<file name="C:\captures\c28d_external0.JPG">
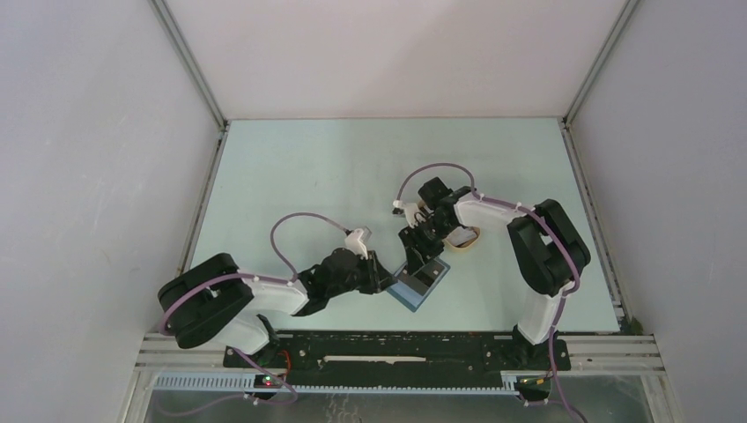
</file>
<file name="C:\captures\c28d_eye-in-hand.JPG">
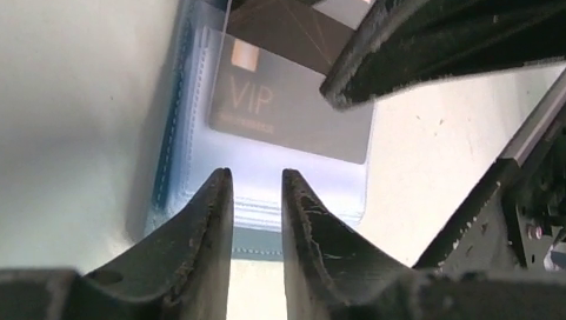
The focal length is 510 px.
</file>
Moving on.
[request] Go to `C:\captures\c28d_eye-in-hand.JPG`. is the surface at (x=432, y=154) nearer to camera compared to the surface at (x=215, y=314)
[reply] no
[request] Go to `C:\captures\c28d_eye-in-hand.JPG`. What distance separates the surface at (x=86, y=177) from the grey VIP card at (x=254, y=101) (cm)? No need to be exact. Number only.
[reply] 6
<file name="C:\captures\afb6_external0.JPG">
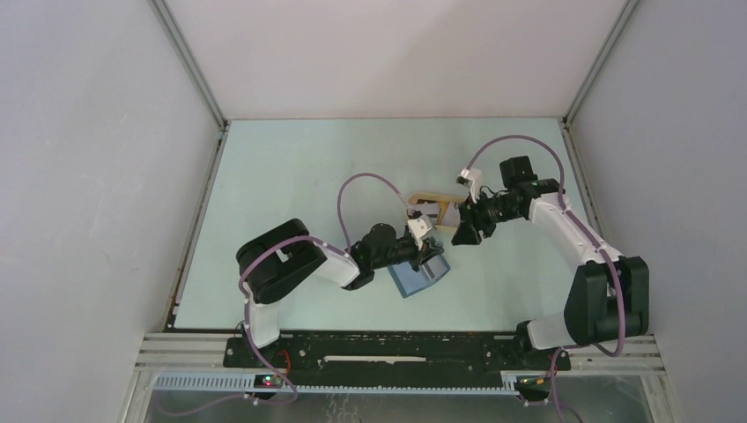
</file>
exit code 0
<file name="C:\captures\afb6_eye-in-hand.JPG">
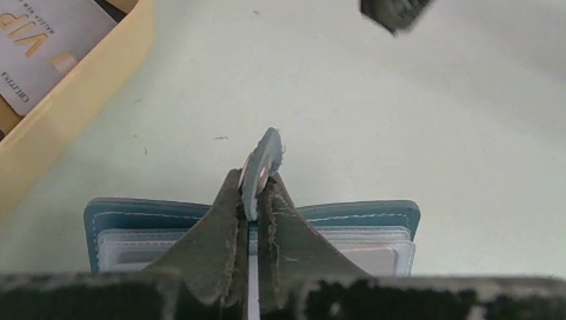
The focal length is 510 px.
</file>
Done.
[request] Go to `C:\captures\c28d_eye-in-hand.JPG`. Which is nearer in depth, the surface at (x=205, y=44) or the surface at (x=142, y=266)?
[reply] surface at (x=142, y=266)
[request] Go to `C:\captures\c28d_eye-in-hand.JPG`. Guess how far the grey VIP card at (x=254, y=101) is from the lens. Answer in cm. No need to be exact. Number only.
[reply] 17
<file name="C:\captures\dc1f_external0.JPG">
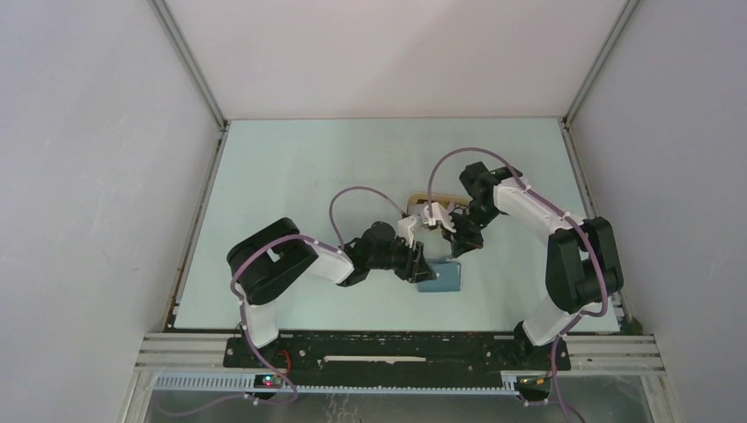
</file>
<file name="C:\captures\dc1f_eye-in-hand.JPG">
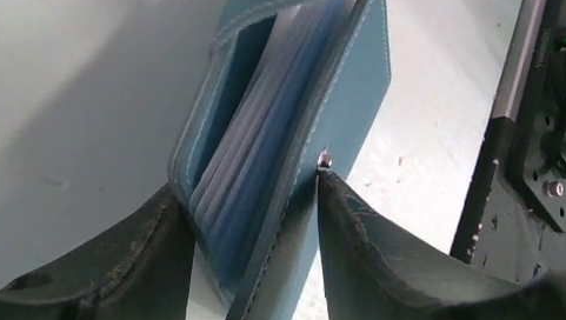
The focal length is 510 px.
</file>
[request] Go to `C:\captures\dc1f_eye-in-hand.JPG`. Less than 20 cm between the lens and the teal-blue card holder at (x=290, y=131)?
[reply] yes
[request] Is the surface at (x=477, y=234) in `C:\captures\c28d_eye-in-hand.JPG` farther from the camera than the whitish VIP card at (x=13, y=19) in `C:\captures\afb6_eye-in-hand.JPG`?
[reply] yes
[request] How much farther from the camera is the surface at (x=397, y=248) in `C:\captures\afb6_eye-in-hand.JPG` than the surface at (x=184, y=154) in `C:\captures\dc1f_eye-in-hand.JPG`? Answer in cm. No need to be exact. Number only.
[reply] 4
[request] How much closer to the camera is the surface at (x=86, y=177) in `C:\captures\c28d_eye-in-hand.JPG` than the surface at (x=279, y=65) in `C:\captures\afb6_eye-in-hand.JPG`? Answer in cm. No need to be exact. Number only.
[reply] 10
